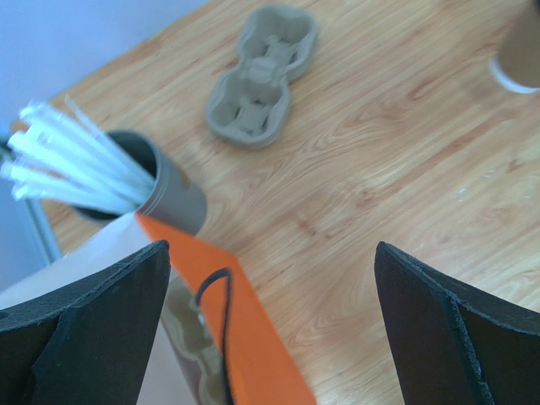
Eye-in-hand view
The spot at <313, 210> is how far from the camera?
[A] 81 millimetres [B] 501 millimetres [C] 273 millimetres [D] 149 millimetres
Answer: [B]
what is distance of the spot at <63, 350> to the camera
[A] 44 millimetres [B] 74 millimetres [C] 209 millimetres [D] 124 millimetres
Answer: [B]
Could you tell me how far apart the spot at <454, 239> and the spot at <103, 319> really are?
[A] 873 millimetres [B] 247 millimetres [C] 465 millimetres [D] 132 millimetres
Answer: [C]
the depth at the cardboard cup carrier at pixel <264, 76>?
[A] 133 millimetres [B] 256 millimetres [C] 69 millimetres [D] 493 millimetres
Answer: [D]
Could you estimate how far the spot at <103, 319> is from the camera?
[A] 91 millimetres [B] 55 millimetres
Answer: [A]
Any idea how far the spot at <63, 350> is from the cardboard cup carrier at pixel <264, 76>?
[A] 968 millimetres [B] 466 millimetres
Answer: [B]
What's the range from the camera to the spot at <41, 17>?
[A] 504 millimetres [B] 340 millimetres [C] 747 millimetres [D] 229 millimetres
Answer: [A]
